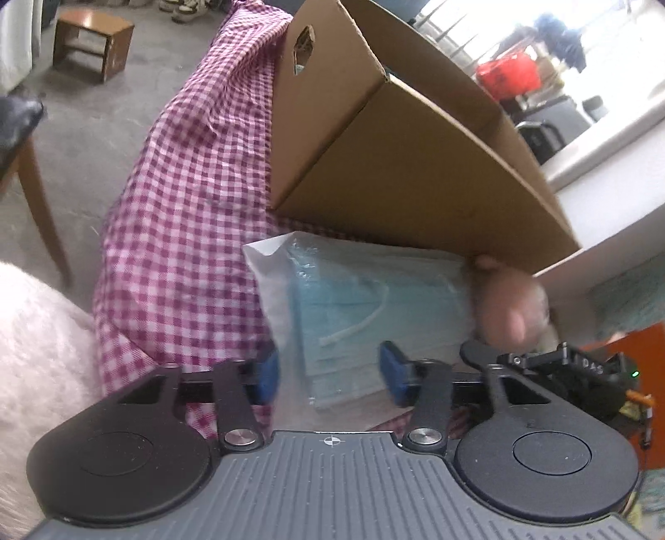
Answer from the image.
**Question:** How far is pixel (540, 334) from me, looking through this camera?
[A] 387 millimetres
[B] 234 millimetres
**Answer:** B

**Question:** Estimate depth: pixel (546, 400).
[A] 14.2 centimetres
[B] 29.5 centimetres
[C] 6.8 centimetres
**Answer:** C

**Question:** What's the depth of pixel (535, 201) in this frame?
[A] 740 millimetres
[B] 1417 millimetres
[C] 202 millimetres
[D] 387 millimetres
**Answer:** C

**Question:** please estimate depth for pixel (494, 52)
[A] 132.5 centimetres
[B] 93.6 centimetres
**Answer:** A

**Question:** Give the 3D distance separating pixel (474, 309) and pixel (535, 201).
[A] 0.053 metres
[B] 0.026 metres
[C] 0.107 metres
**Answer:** C

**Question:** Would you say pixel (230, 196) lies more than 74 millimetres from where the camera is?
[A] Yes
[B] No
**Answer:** A

